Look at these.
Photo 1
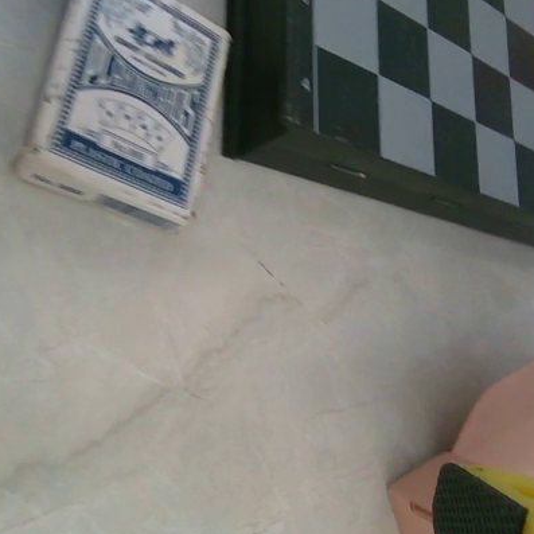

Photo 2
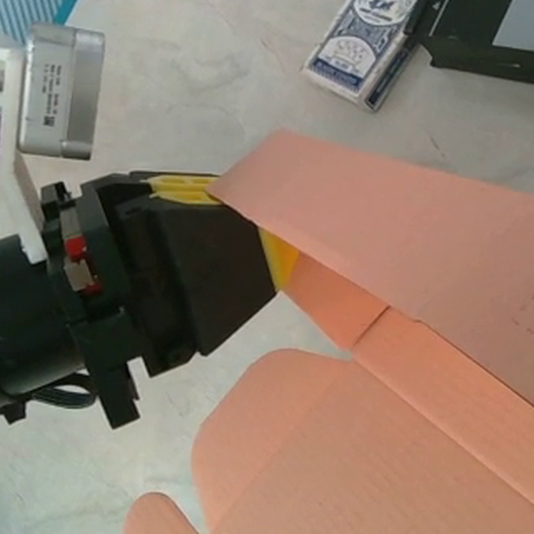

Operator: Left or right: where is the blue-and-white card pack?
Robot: Right.
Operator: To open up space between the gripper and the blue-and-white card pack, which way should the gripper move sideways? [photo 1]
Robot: Right.
